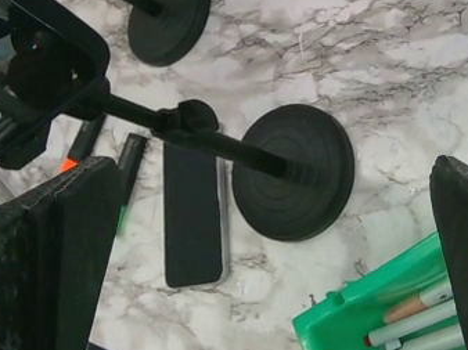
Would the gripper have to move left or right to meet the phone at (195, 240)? Left
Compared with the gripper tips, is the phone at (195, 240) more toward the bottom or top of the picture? Bottom
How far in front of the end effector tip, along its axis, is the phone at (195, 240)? 132 mm
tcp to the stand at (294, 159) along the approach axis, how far 163 mm
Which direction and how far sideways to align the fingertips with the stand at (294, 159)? 7 mm right
